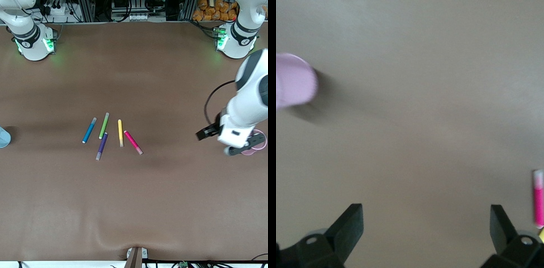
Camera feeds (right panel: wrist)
To line the gripper up with the pink marker near (538,199), it needs to move 20.7 cm right.
The gripper is lined up with the pink cup near (285,83) once it moves 19.8 cm left and 12.1 cm up.
Projected onto the approach axis, the distance from the fingertips to the pink marker near (538,199) comes to 26.4 cm.
